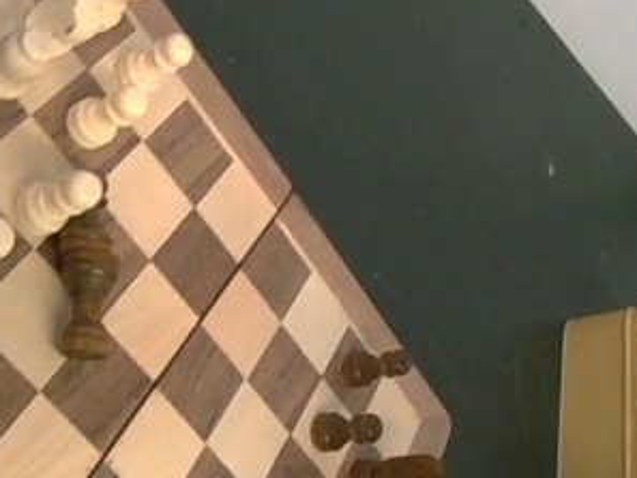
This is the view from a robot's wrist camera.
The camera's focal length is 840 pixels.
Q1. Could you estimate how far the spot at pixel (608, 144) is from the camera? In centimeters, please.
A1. 75.2

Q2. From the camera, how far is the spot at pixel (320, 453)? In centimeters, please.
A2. 32.6

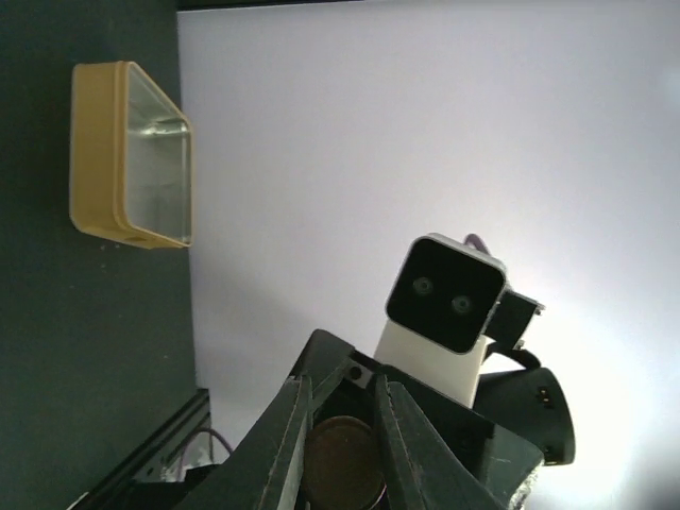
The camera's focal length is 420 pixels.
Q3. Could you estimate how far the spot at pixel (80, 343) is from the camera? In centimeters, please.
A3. 42.1

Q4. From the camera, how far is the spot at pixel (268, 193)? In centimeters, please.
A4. 77.4

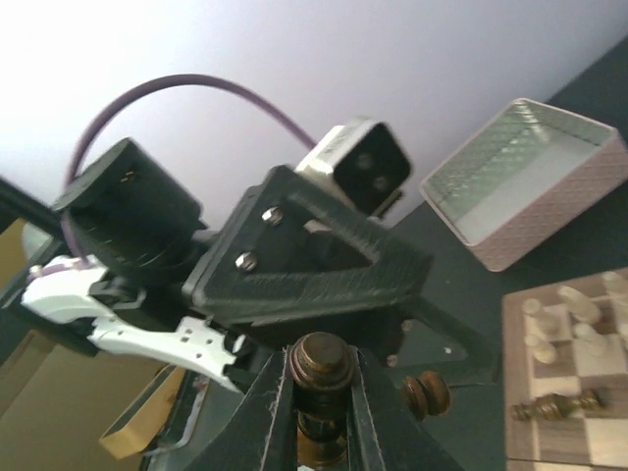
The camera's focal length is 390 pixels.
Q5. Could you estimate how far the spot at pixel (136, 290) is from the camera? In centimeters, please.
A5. 26.1

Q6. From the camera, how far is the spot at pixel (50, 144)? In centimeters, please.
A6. 60.2

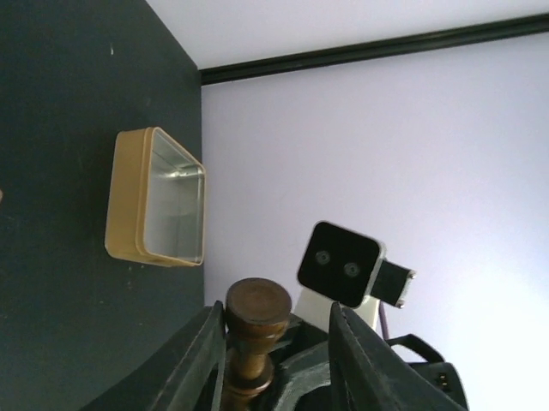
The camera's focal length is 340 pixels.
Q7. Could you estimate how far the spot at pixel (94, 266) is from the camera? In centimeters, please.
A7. 41.1

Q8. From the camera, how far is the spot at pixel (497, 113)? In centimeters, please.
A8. 69.9

